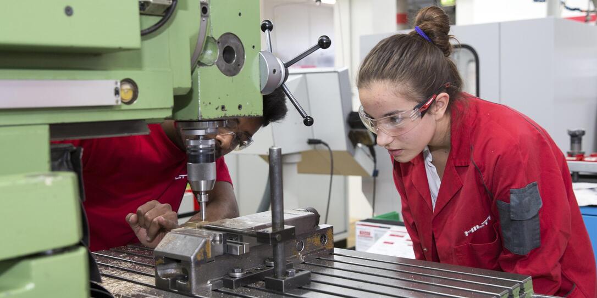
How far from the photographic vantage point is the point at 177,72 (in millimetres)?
897

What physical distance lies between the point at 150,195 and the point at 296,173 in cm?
141

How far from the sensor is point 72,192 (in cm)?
67

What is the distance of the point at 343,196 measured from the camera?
4395 millimetres

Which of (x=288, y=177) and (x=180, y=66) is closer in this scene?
(x=180, y=66)

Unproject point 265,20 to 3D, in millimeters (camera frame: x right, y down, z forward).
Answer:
(-68, -261, 1126)

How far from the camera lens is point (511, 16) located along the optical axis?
4227 mm

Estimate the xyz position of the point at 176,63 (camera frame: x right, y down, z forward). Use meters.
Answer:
(-0.20, -0.14, 0.90)

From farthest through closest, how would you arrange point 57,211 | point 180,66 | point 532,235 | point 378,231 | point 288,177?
point 288,177
point 378,231
point 532,235
point 180,66
point 57,211

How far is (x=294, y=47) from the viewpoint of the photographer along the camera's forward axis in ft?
14.5

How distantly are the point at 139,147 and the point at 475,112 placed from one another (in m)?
0.92

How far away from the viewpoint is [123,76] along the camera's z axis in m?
0.82

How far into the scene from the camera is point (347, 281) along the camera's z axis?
1004 millimetres

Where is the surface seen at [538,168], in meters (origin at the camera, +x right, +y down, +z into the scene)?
(0.52, 0.04, 1.20)

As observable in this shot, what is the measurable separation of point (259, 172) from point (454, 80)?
2974 millimetres

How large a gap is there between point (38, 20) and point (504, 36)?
2.15 meters

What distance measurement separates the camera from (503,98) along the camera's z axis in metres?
2.47

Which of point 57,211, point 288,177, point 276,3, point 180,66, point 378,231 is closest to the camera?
point 57,211

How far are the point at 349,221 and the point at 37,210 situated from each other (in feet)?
15.3

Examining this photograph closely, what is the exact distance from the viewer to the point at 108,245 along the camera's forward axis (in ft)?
4.99

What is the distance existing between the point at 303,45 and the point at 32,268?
158 inches

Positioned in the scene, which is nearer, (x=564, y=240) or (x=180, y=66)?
(x=180, y=66)

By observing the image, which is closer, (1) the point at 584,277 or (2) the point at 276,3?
(1) the point at 584,277
